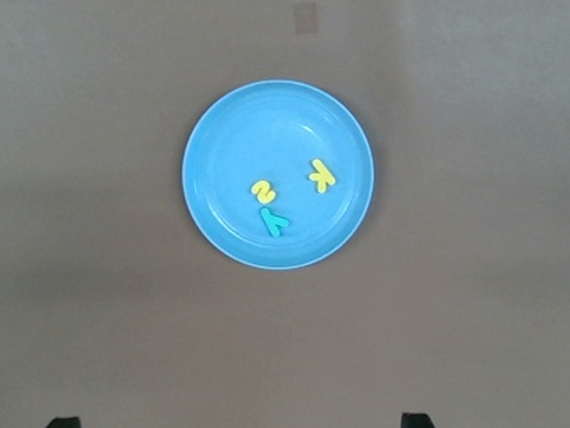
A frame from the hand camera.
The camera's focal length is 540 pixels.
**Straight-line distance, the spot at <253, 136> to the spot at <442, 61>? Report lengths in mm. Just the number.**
211

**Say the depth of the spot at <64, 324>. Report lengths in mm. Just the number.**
613

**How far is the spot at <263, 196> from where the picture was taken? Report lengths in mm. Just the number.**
577

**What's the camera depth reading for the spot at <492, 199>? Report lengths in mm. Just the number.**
595

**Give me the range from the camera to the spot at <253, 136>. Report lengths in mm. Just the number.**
567

